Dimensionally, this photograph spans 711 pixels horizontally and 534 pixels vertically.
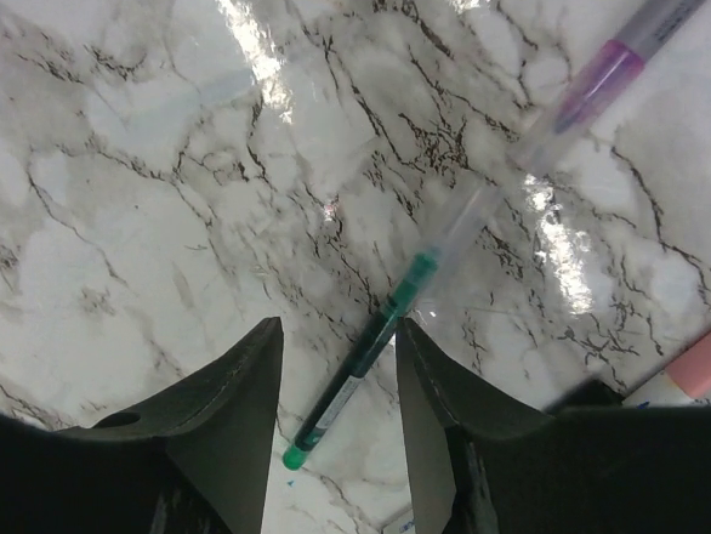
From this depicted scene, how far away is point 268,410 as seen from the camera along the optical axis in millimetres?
125

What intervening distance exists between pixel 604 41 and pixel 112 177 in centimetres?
16.5

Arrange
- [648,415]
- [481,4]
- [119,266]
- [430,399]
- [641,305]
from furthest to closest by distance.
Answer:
[119,266] > [641,305] > [481,4] > [430,399] > [648,415]

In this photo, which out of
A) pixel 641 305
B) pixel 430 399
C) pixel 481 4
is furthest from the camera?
pixel 641 305

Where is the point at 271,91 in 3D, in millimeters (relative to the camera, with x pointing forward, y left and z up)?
(150, 27, 55)

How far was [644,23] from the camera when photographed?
0.119 m

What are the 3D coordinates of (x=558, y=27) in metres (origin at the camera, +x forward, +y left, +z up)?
(0.129, -0.056, 0.066)

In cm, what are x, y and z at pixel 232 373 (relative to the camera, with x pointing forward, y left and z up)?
(9.9, 2.6, -2.2)

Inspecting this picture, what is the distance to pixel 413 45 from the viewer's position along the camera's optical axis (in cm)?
13.7

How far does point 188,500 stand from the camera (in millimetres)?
68

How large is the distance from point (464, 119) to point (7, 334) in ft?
0.701

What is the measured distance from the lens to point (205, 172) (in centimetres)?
16.4

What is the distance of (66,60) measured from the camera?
15.8 cm

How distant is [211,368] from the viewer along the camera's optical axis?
0.103 m

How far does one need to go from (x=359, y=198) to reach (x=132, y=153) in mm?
82

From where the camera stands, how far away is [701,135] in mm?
133

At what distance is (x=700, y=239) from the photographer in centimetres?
14.3

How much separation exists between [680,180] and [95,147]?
19.1cm

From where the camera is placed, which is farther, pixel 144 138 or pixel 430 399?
pixel 144 138

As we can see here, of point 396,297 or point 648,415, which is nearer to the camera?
point 648,415

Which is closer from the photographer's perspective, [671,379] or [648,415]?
[648,415]

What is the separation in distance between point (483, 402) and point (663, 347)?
0.366ft

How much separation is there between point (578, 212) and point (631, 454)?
12.9cm
